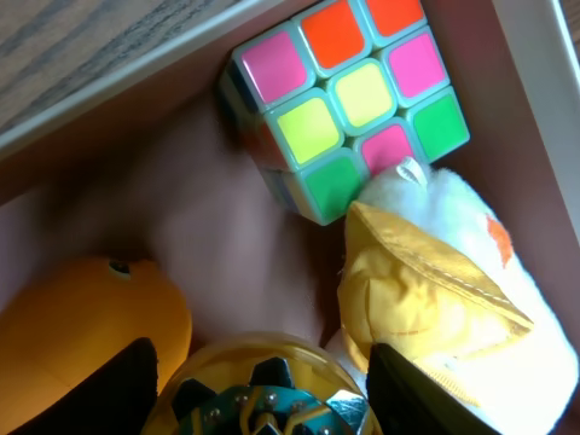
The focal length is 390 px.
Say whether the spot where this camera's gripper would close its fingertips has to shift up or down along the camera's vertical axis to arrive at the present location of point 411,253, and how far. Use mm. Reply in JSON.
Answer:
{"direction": "up", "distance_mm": 26}

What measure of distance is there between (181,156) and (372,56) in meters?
0.082

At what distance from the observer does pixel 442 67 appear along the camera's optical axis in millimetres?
118

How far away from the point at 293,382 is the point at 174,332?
0.183ft

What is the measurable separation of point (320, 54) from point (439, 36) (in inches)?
1.45

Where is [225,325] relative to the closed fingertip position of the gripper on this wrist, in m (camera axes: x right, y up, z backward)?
(-0.022, -0.014, -0.077)

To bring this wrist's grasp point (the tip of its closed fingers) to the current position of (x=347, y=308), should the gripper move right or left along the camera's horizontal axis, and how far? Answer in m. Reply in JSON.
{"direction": "right", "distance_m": 0.022}

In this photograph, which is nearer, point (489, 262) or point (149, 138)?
point (489, 262)

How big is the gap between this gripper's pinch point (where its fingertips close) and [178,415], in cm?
2.6

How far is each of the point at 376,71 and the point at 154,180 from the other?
0.093m

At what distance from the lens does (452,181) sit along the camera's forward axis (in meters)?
0.110

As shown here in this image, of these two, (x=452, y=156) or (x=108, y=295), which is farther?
(x=452, y=156)

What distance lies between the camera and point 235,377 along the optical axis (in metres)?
0.078

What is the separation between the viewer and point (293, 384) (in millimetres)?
78

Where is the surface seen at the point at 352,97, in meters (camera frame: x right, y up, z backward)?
(0.017, 0.034, -0.111)

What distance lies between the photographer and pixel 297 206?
0.421 ft

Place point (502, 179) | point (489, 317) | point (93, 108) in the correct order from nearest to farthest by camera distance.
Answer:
point (93, 108), point (489, 317), point (502, 179)

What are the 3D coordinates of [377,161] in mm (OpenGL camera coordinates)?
(25, 16, -117)

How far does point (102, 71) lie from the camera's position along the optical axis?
14.4cm

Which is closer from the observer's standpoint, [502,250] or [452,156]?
[502,250]

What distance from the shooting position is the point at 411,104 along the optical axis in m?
0.117

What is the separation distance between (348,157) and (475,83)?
1.63 inches

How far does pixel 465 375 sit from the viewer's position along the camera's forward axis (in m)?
0.122

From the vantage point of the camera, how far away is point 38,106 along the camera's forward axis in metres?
0.140

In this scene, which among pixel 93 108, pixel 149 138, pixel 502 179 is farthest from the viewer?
pixel 149 138

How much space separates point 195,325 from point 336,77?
117 mm

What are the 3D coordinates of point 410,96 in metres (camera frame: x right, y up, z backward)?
(0.035, 0.035, -0.116)
